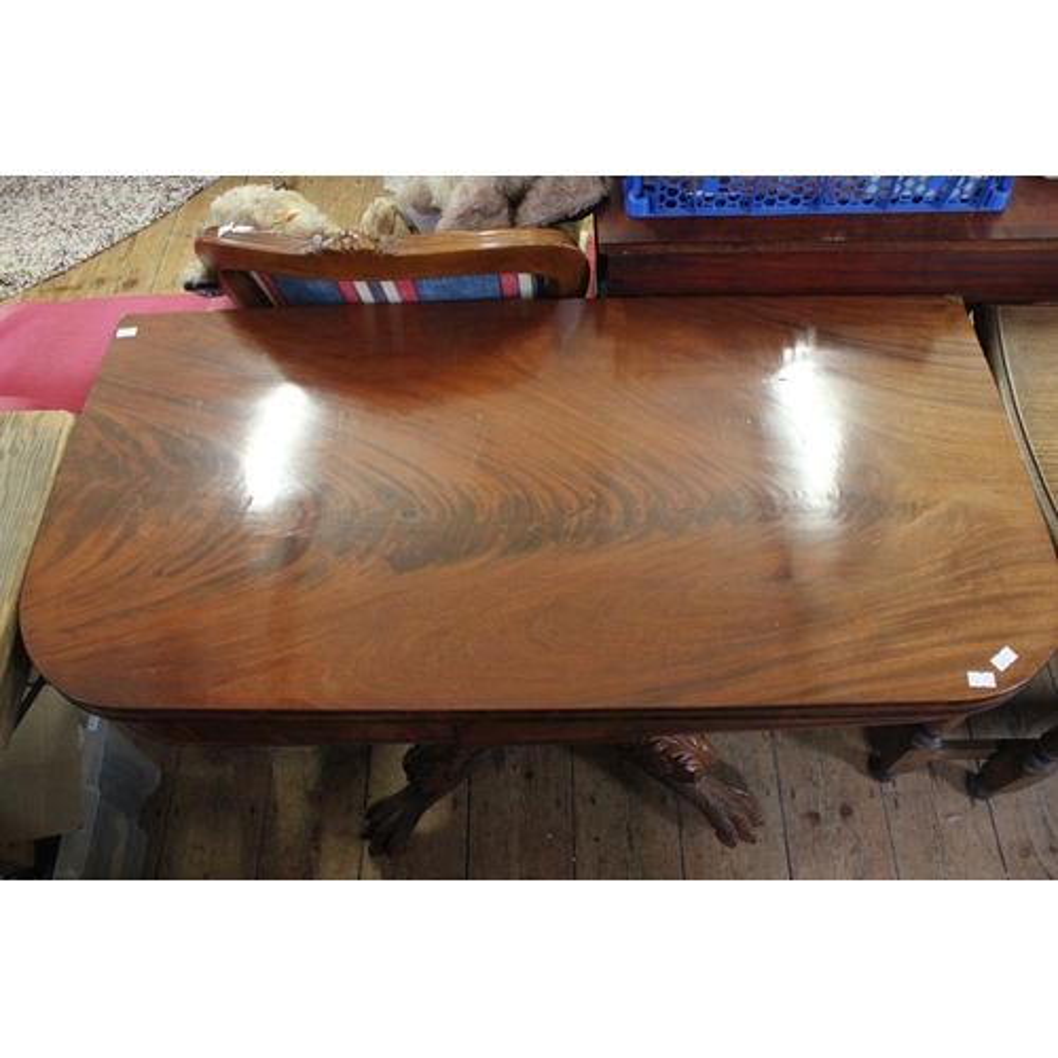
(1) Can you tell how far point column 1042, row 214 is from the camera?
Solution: 173.5 centimeters
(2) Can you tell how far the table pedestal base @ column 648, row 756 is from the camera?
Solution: 190.7 centimeters
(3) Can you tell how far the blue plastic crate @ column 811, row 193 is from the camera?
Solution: 171.7 centimeters
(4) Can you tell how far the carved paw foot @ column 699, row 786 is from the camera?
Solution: 198.9 centimeters
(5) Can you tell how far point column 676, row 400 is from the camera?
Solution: 162.3 centimeters
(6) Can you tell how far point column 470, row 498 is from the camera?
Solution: 155.1 centimeters
